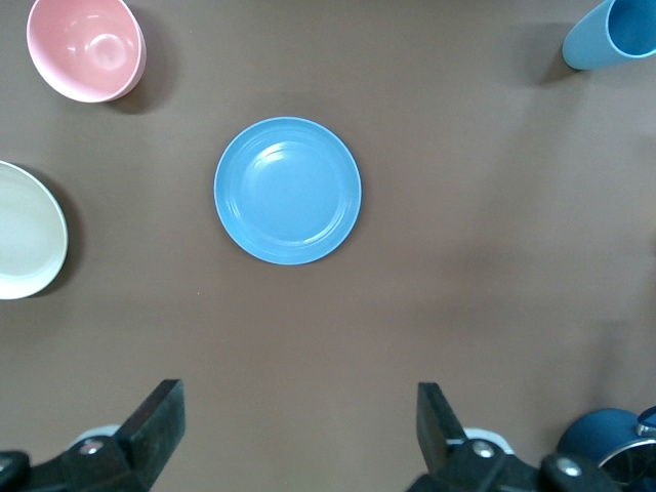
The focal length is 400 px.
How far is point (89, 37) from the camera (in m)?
0.516
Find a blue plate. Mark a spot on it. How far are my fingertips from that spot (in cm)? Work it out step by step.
Where the fingertips would meet: pixel (304, 392), depth ≈ 16.4 cm
Blue plate: pixel (287, 192), depth ≈ 55.5 cm
Ahead = object depth - fingertip depth = 55.5 - 16.4 = 39.1 cm
Right of the fingertips ≈ -4.9 cm
Down from the fingertips ≈ -13.7 cm
Distance = √(ahead² + right² + down²) = √(39.1² + (-4.9)² + (-13.7)²) = 41.7 cm
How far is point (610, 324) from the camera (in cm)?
59.7
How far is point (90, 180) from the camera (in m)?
0.556
